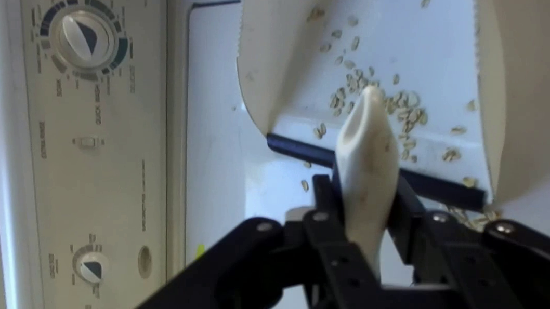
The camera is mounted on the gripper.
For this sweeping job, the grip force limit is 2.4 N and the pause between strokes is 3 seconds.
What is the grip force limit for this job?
2.4 N

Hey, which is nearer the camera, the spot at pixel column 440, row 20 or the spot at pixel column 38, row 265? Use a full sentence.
Of the spot at pixel column 440, row 20 and the spot at pixel column 38, row 265, the one in front from the camera's view is the spot at pixel column 440, row 20.

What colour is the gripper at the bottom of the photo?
The gripper is black.

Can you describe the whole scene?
A gripper is over a white appliance with a control panel of dials along the left side. A pale, rounded piece sits between the gripper's fingers, in front of a white pan with a dark strip along its edge. Small tan bits that look like seeds or grains are scattered in and around the pan.

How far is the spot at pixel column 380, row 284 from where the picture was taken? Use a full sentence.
The camera is separated from the spot at pixel column 380, row 284 by 8.8cm.

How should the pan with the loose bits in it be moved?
Keep it level and move slowly.

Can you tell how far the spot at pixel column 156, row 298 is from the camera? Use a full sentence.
From the look of it, the spot at pixel column 156, row 298 is 9.0cm from the camera.

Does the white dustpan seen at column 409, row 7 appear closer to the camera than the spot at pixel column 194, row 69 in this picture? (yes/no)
yes

